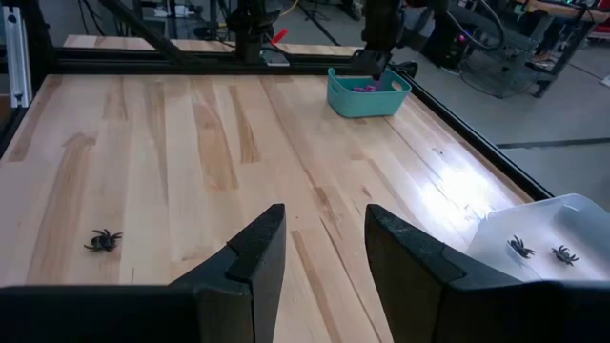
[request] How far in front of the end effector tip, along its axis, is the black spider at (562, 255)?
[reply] Estimated 0.235 m.
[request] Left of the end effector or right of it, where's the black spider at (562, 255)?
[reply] Pretty sure it's right.
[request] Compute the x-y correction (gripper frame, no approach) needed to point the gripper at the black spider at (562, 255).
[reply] Shift 0.325 m to the right and 0.187 m down.
